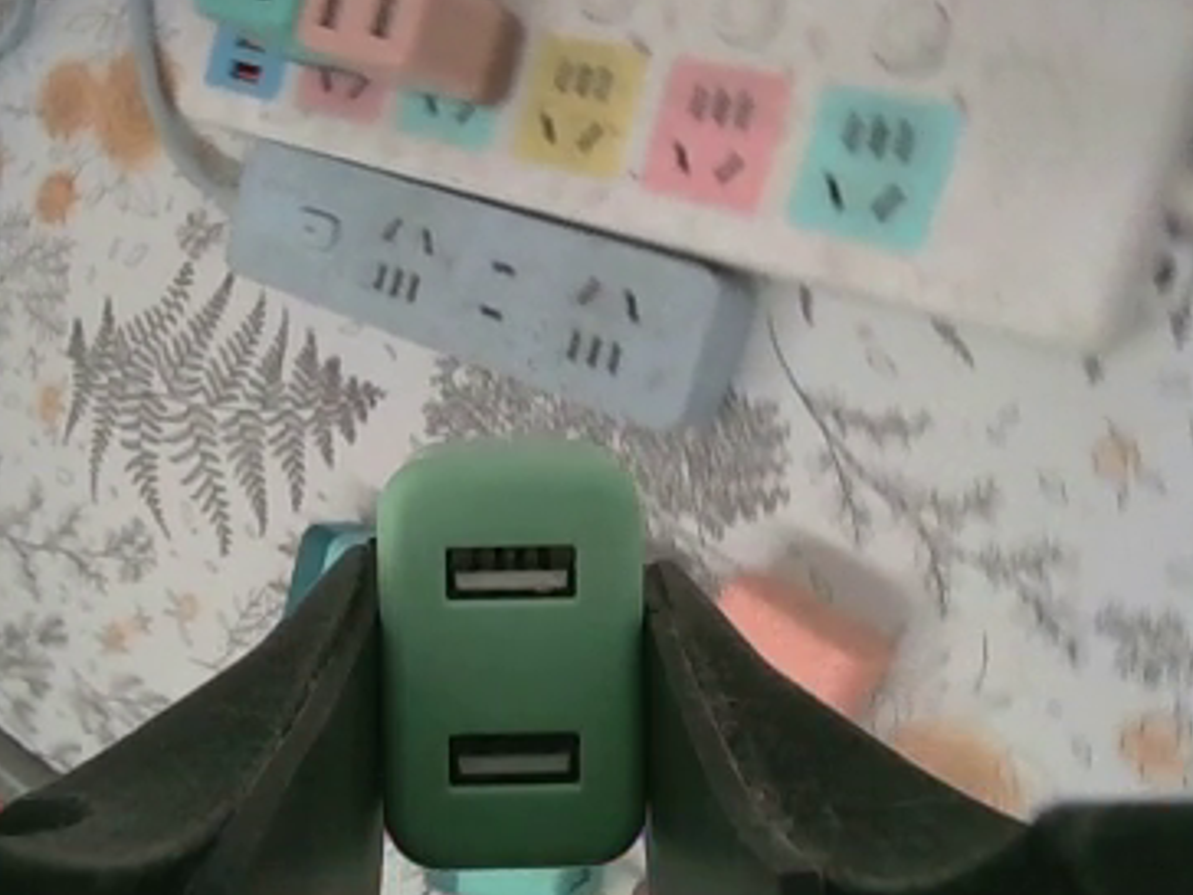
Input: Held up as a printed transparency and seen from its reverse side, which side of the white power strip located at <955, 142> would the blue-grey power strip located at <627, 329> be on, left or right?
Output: Right
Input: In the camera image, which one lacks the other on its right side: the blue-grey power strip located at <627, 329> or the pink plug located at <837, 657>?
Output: The pink plug
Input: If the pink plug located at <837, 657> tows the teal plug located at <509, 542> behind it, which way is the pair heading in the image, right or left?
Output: Right
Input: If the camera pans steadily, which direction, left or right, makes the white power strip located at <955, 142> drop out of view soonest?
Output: Left
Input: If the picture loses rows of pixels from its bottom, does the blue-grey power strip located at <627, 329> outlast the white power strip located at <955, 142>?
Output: No
